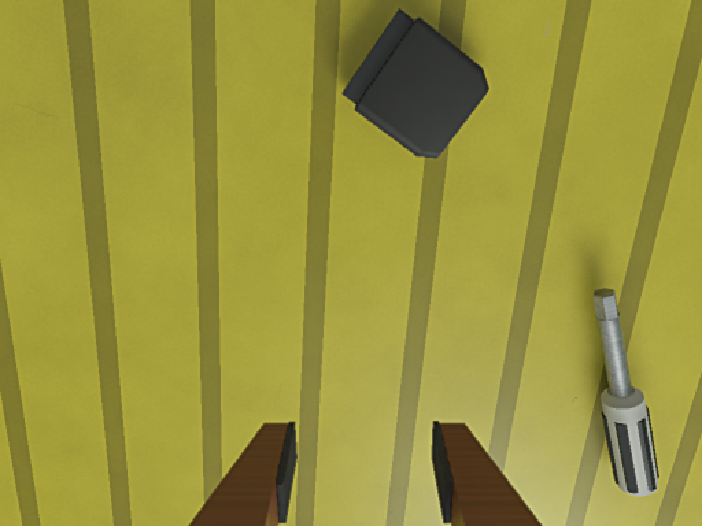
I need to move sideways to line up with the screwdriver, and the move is 0.103 m right.
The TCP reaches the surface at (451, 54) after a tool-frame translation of 0.028 m right, 0.092 m up and 0.075 m forward.
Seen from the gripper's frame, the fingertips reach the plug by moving 0.017 m right, 0.082 m up and 0.075 m forward.
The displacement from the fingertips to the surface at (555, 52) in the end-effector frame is 0.066 m right, 0.093 m up and 0.087 m forward.
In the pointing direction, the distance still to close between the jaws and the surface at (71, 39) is 0.082 m.
